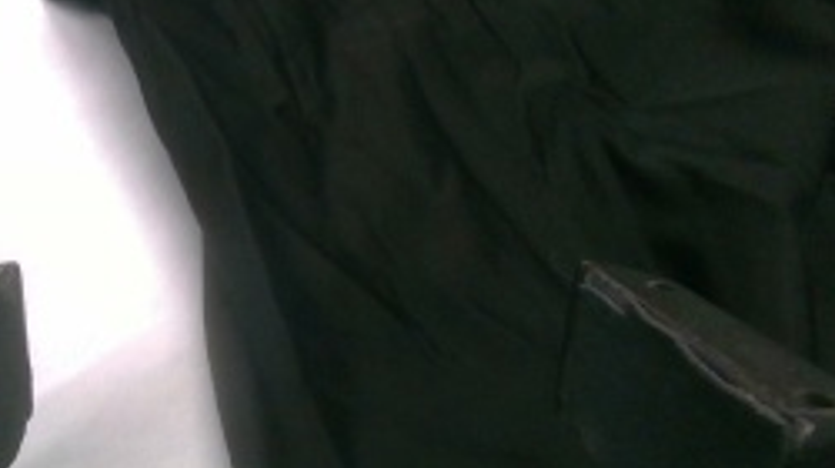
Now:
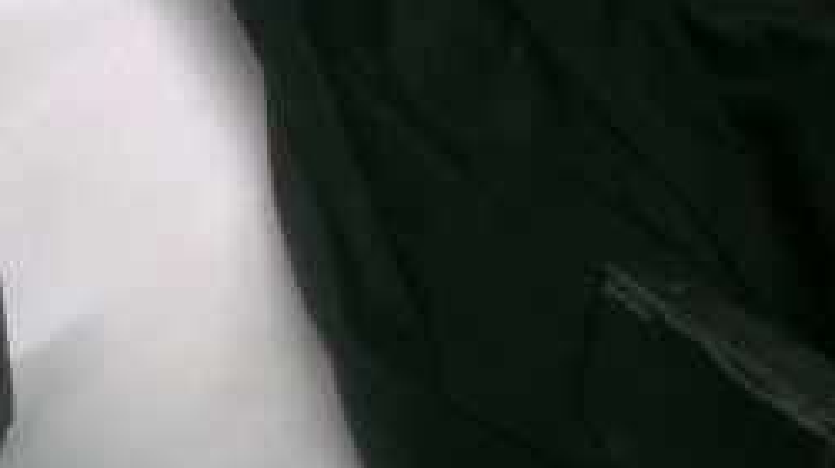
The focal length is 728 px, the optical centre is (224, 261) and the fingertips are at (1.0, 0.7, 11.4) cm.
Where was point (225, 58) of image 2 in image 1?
[162, 202]
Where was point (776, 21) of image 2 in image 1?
[692, 161]
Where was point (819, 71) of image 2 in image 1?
[732, 215]
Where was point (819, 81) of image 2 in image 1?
[732, 225]
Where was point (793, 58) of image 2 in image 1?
[708, 199]
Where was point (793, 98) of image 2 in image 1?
[708, 239]
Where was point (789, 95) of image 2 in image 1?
[705, 236]
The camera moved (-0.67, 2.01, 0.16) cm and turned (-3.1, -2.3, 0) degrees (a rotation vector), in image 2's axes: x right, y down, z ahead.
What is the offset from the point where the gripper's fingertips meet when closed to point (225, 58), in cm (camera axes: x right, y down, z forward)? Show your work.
Match in image 1: (162, 202)
Lens distortion: small
Corrected for the turn = (162, 202) rotated by (3.1, 2.3, 0) degrees = (191, 162)
Parallax in y = 162 - 58 = 104 px
Pixels from centre = 162 - 261 = -99 px
Depth = (focal length * move down - pixels from centre * move ahead) / parallax = (728 * 2.01 - (-99) * 0.16) / 104 = (1463.28 - (-15.84)) / 104 = 1479.12 / 104 = 14.2 cm
Right of the camera = (x - centre x) * depth / focal length = (225 - 224) * 14.2 / 728 = 0.0 cm
Down from the camera = (y - centre y) * depth / focal length = (58 - 261) * 14.2 / 728 = -4.0 cm
From the fingertips = (right, down, depth) - fingertips = (0.0, -4.0, 14.2) - (1.0, 0.7, 11.4) = (-1.0, -4.7, 2.8) cm
If I closed now, would that point be between the fingertips? no
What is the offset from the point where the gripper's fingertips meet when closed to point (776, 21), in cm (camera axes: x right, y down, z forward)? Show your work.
Match in image 1: (692, 161)
Lens distortion: small
Corrected for the turn = (692, 161) rotated by (3.1, 2.3, 0) degrees = (739, 117)
Parallax in y = 117 - 21 = 96 px
Pixels from centre = 117 - 261 = -144 px
Depth = (focal length * move down - pixels from centre * move ahead) / parallax = (728 * 2.01 - (-144) * 0.16) / 96 = (1463.28 - (-23.04)) / 96 = 1486.32 / 96 = 15.5 cm
Right of the camera = (x - centre x) * depth / focal length = (776 - 224) * 15.5 / 728 = 11.8 cm
Down from the camera = (y - centre y) * depth / focal length = (21 - 261) * 15.5 / 728 = -5.1 cm
From the fingertips = (right, down, depth) - fingertips = (11.8, -5.1, 15.5) - (1.0, 0.7, 11.4) = (10.8, -5.8, 4.1) cm
If I closed now, would that point be between the fingertips? no
